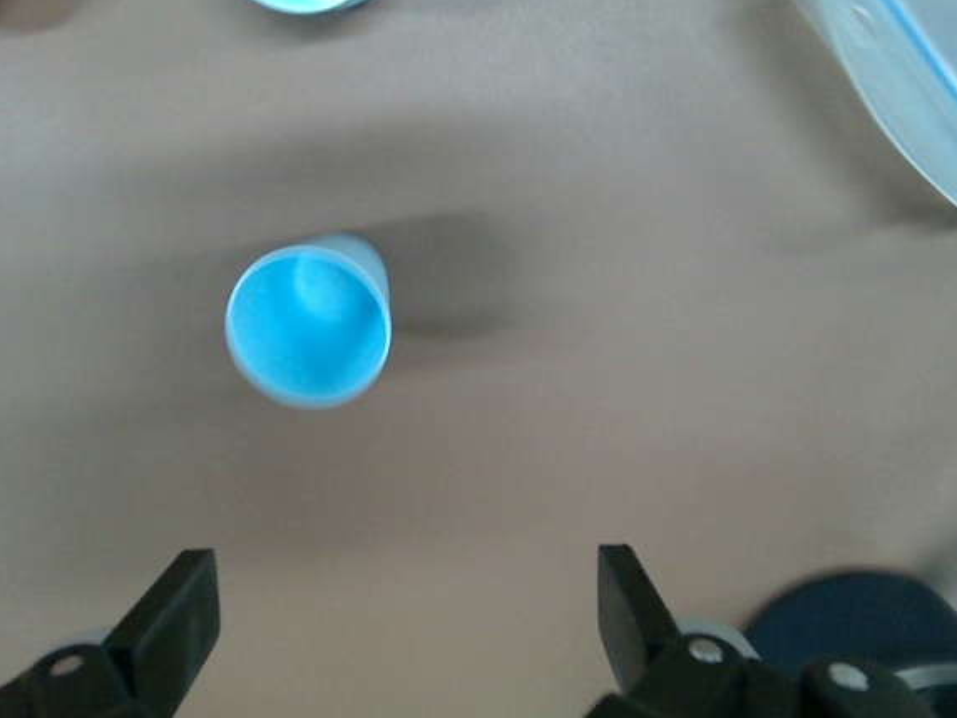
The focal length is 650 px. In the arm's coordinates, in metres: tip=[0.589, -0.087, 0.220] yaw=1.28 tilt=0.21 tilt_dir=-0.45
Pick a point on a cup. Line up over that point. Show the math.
Cup: pixel (308, 325)
Spot straight below the gripper: (443, 296)
Error right in the image ≈ -0.077 m
Error up in the image ≈ -0.012 m
Image right, in the arm's axes = (cos(yaw), sin(yaw)) = (cos(1.28), sin(1.28)) = (0.287, 0.958)
Image up, in the arm's axes = (-sin(yaw), cos(yaw)) = (-0.958, 0.287)
Move = error right * image right + error up * image up = -0.077 * (0.287, 0.958) + (-0.012) * (-0.958, 0.287) = (-0.011, -0.077) m
Target = tip + move = (0.589, -0.087) + (-0.011, -0.077) = (0.578, -0.164) m
Length of the move = sqrt((-0.011)^2 + (-0.077)^2) = 0.078 m
Lined up already (within 0.02 m)? 0.078 >= 0.02, so no
